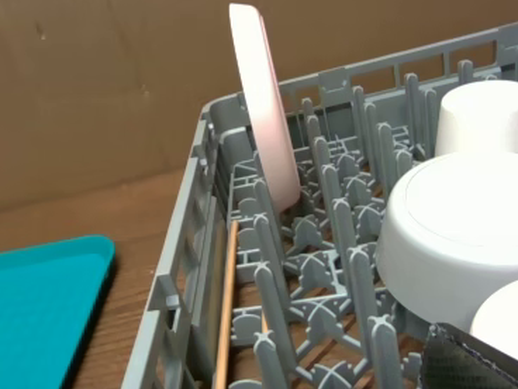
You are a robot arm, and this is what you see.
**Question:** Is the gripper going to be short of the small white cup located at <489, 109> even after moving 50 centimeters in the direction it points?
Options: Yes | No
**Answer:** No

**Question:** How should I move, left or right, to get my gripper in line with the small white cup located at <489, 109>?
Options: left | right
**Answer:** right

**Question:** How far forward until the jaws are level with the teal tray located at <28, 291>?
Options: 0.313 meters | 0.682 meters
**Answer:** 0.313 meters

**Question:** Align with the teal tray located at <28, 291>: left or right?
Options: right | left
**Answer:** left

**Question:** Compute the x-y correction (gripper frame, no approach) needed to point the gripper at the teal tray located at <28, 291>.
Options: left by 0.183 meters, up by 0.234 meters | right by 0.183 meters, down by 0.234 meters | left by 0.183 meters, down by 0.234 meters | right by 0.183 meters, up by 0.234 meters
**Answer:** left by 0.183 meters, down by 0.234 meters

